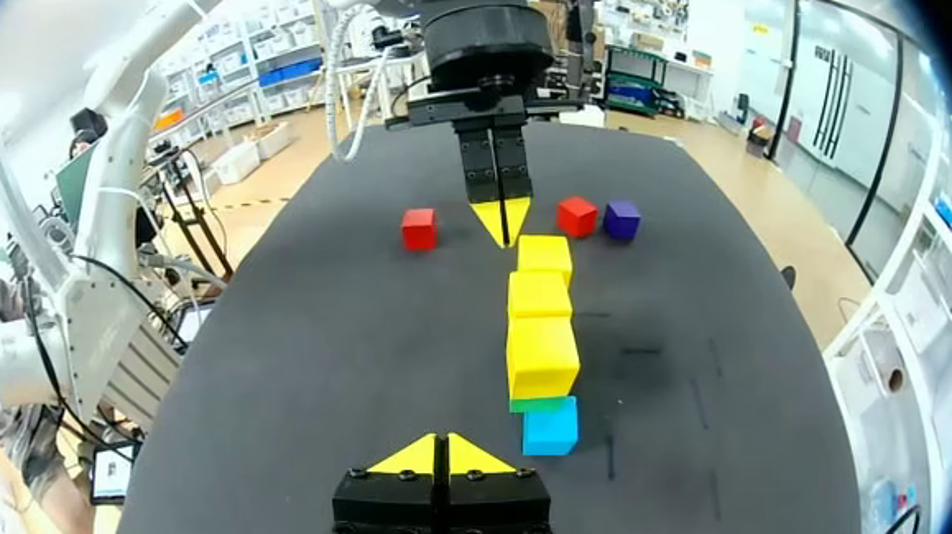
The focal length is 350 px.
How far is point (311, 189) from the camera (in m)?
0.463
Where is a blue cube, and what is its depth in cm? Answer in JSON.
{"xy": [551, 431], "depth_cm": 18.7}
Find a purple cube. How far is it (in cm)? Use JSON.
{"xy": [620, 212], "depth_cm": 32.6}
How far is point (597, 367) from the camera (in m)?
0.245
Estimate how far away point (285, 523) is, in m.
0.178
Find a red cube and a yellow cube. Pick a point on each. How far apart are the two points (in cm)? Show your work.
Red cube: pixel (420, 220), depth ≈ 33.1 cm
Yellow cube: pixel (540, 344), depth ≈ 15.7 cm
Gap in the image plane ≈ 12.6 cm
Depth gap = 33.1 - 15.7 = 17.4 cm
Total distance = √(gap in the image plane² + depth gap²) = √(12.6² + 17.4²) = 21.5 cm
